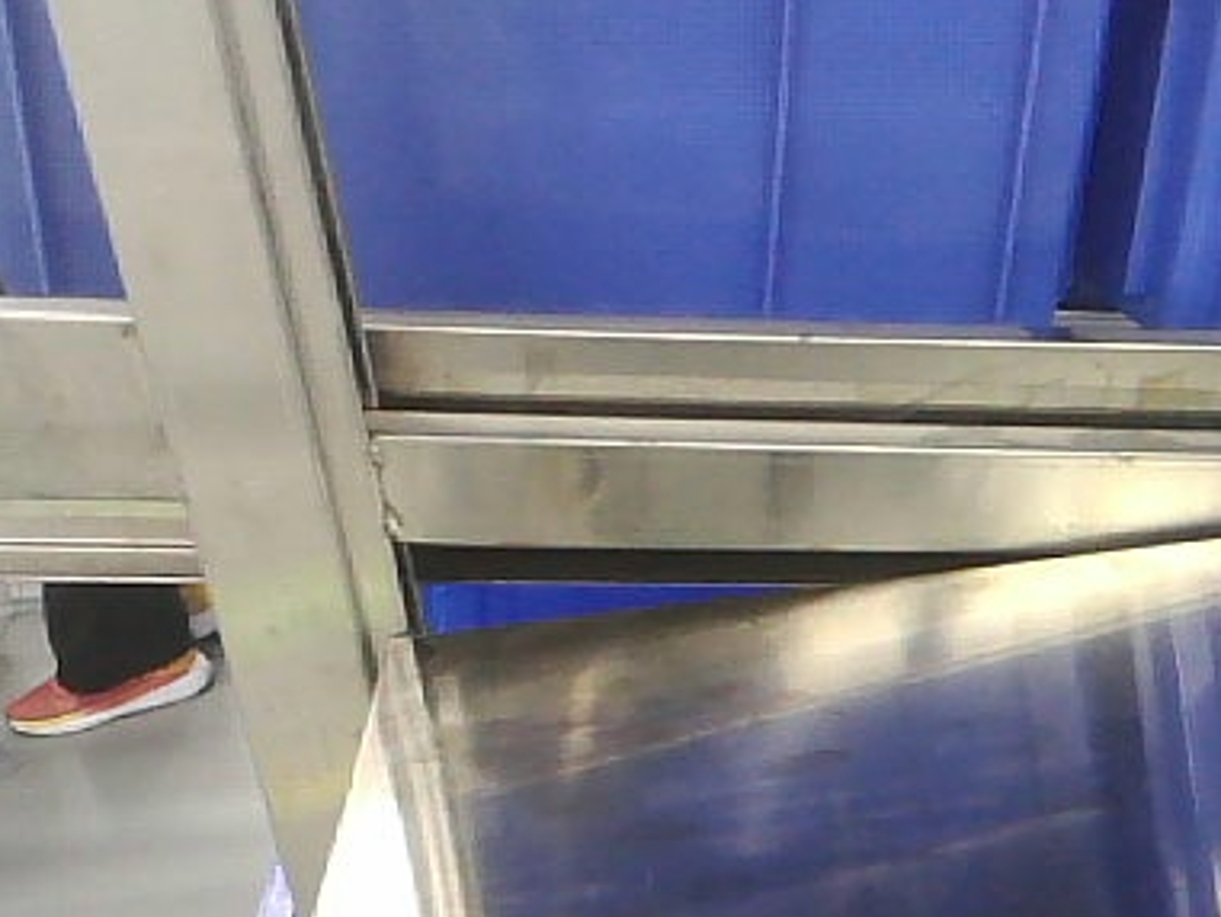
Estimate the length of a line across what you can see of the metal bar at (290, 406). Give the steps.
Physical span ~ 6.2 cm
Edge pixels: (172, 438), (358, 388)
Span in pixels = sqrt((358 - 172)**2 + (438 - 388)**2) = 193 px
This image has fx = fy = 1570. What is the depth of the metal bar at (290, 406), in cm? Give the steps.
Distance from the camera = focal length * physical span / span in pixels = 1570 * 6.2 / 193 = 50.4 cm
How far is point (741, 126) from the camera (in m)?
0.618
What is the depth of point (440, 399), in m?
0.558
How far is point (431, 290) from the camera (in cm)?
62.9
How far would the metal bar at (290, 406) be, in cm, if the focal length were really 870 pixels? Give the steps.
Distance from the camera = focal length * physical span / span in pixels = 870 * 6.2 / 193 = 27.9 cm
